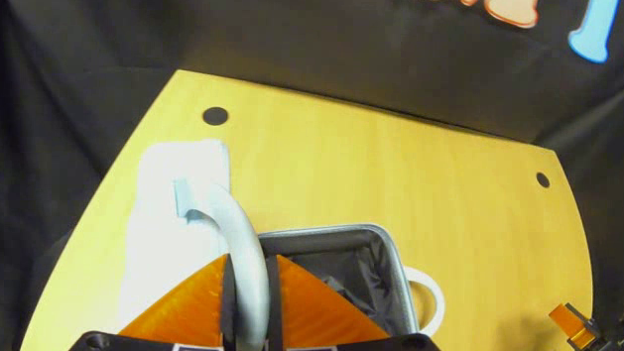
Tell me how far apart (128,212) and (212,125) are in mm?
258

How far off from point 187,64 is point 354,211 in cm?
51.3

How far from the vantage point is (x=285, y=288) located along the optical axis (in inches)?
4.81

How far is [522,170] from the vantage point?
715 mm

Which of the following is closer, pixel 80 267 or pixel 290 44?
pixel 80 267

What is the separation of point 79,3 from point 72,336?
0.733 m

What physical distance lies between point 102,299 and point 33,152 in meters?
0.597

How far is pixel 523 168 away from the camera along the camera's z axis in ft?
2.361

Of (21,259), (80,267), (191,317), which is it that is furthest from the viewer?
(21,259)

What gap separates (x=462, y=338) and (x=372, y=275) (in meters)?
0.246

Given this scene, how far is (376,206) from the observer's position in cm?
56.2

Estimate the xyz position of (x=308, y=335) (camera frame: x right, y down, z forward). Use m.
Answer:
(0.001, 0.059, 0.090)

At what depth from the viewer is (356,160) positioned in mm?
616

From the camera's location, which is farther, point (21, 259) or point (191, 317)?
point (21, 259)

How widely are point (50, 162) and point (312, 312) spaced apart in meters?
0.956

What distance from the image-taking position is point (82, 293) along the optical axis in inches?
13.36

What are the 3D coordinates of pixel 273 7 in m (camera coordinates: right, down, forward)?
(-0.060, -0.340, 0.492)

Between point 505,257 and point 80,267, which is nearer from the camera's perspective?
point 80,267

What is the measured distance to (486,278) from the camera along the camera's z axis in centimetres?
51.4

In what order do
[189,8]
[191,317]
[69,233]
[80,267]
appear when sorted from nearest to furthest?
[191,317] < [80,267] < [189,8] < [69,233]

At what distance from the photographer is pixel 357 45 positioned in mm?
558

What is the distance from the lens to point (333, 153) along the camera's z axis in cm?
61.6

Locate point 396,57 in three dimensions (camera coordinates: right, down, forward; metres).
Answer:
(0.175, -0.257, 0.574)
